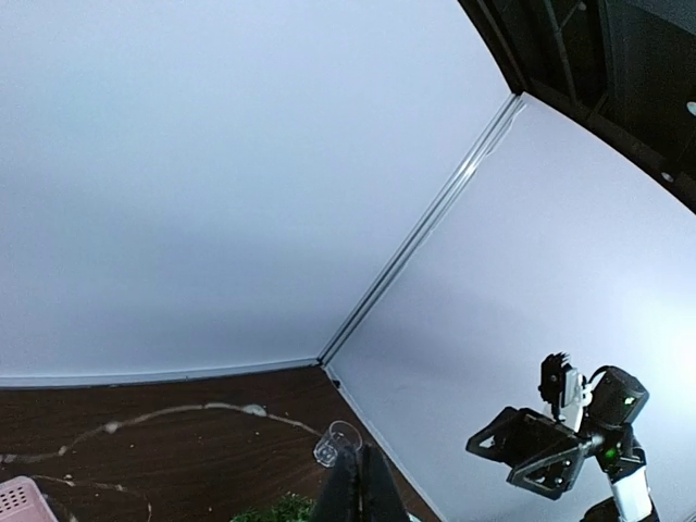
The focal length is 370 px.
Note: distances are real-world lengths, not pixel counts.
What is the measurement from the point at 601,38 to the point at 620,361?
2.906 m

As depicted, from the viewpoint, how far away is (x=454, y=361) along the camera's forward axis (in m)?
0.881

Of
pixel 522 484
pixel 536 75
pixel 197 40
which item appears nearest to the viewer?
pixel 522 484

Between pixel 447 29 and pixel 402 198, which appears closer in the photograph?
pixel 447 29

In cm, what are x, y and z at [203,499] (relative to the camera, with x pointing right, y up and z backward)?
(-27.3, -40.3, -52.4)

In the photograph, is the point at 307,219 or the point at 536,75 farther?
the point at 536,75

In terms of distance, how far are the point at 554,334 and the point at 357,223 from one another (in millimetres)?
515

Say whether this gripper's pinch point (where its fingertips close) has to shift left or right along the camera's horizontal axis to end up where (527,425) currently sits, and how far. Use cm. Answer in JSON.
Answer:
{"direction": "right", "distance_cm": 18.4}

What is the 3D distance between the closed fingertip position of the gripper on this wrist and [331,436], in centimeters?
72.6

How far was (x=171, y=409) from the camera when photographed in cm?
64.2

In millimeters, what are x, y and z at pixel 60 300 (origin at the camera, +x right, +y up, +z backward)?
(-477, -46, -453)

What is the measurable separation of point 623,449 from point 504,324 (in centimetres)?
49.5

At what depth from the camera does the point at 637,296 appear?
2.073 ft

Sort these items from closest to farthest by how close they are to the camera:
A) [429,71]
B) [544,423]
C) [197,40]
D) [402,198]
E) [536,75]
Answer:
[544,423] < [197,40] < [429,71] < [402,198] < [536,75]

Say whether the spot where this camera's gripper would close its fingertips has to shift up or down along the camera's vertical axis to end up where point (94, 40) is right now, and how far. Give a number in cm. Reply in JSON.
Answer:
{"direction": "up", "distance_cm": 31.8}

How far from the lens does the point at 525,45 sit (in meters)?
2.548

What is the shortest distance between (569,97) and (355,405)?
10.986 feet

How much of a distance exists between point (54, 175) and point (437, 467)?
1.024 m

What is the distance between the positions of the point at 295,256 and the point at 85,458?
566 mm

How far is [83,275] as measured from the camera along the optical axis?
461 millimetres

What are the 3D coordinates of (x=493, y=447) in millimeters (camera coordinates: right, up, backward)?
(148, -192, -351)

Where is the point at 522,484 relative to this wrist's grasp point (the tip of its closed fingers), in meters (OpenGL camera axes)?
(0.152, -0.145, -0.186)

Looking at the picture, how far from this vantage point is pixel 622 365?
0.635 metres

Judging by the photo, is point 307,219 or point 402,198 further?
point 402,198

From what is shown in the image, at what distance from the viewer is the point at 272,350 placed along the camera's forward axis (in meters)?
0.930

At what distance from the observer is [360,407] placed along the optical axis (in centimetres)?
103.4

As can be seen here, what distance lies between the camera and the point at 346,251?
85.3cm
